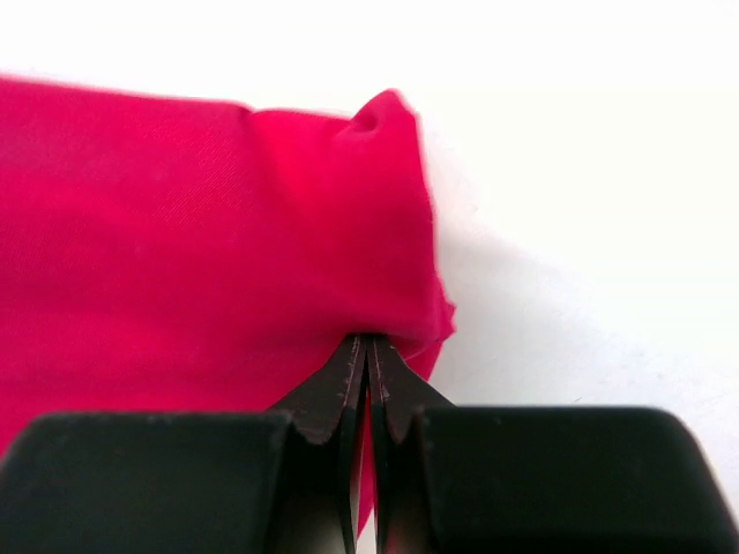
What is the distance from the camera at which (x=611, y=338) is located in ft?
0.724

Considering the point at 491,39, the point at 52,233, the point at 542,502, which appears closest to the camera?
the point at 542,502

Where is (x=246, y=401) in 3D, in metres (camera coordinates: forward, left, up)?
(0.177, 0.046, -0.049)

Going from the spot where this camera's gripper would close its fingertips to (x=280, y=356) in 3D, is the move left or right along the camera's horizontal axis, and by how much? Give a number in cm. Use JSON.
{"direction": "left", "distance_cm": 3.2}

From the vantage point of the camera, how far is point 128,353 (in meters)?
0.173

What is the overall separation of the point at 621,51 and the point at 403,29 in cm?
10.4

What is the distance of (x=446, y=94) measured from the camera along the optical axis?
0.645ft

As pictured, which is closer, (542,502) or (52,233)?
(542,502)

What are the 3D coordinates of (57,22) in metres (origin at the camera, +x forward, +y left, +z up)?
(0.169, 0.116, 0.095)

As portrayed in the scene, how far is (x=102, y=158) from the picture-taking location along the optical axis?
0.167 metres

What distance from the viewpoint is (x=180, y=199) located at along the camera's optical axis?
0.167m

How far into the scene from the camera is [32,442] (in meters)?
0.032

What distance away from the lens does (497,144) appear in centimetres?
20.2

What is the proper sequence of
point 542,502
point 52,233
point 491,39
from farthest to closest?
point 491,39, point 52,233, point 542,502

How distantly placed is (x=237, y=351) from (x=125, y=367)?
0.044 m

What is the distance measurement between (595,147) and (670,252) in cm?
6.6

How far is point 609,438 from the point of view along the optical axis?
0.103 ft

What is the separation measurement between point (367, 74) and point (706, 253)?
0.189 meters

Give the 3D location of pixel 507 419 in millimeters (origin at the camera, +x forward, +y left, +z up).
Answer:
(33, -10, -10)

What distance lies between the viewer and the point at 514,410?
1.32 inches

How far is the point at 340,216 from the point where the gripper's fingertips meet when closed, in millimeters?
44

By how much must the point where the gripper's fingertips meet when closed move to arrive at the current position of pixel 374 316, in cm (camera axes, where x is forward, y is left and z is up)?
(0.6, -0.3, 0.7)

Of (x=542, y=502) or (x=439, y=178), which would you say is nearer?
(x=542, y=502)

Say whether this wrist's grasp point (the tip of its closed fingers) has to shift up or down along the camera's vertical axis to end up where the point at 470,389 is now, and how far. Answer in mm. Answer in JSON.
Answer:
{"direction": "down", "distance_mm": 32}

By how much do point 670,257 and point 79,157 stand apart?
10.44 inches

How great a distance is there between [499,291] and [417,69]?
104 millimetres
